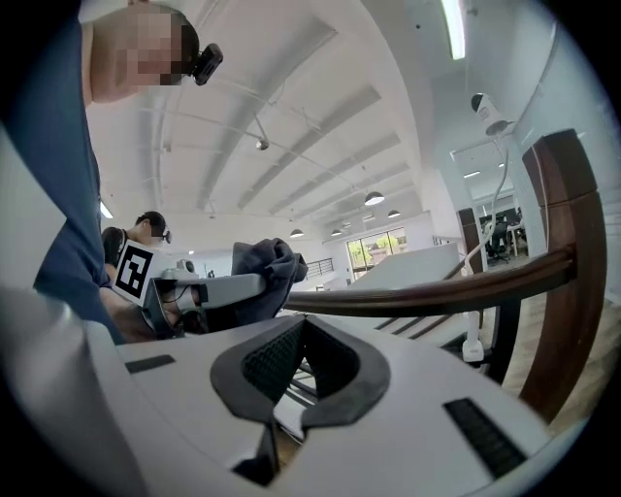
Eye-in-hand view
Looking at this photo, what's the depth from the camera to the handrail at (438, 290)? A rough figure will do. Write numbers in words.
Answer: one foot
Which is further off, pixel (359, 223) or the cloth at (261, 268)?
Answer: pixel (359, 223)
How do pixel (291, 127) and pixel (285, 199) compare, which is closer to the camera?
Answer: pixel (291, 127)
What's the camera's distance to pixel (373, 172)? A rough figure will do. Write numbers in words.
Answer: fourteen feet
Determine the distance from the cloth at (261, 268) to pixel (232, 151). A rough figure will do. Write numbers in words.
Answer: eleven feet
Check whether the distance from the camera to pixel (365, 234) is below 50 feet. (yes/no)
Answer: yes
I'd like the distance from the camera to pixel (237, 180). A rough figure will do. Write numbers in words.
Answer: twelve feet
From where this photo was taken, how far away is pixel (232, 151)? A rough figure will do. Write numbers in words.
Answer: eight feet
